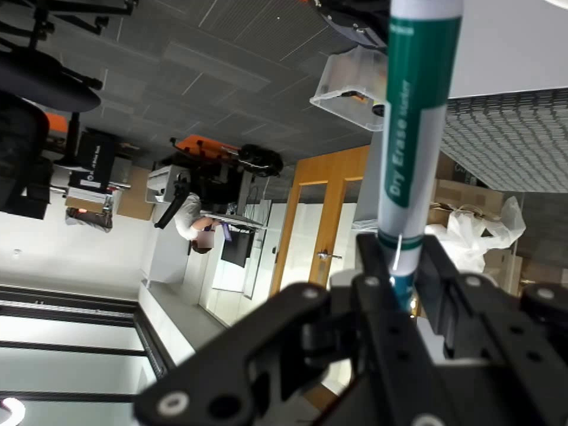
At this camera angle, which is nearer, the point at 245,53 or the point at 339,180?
the point at 245,53

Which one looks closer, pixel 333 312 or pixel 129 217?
pixel 333 312

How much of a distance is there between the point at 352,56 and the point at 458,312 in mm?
2116

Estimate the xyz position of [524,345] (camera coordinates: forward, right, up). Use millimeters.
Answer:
(88, 51, -28)

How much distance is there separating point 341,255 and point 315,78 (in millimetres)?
1949

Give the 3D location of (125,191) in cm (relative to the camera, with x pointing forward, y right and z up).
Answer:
(774.6, -273.3, 36.4)

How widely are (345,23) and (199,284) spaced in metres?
6.745

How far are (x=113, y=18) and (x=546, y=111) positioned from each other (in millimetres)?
2243

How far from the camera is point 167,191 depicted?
6.067 m

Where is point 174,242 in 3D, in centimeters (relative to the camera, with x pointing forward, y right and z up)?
(805.8, -196.9, -54.2)

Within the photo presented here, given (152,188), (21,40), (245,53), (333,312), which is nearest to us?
(333,312)

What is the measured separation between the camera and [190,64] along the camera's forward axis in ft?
9.123

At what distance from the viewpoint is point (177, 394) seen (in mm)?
86

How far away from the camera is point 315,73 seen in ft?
8.170

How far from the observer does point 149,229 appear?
8.287 metres

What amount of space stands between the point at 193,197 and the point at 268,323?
5442mm

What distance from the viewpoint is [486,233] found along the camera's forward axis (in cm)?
199.8

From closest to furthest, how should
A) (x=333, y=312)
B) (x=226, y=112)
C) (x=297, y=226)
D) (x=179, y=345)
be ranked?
(x=333, y=312) < (x=226, y=112) < (x=297, y=226) < (x=179, y=345)

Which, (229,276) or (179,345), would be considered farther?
(229,276)

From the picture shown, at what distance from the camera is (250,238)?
6024mm

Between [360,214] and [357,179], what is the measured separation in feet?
3.241

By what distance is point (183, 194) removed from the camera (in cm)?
544.2

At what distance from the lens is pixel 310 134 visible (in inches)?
147.90
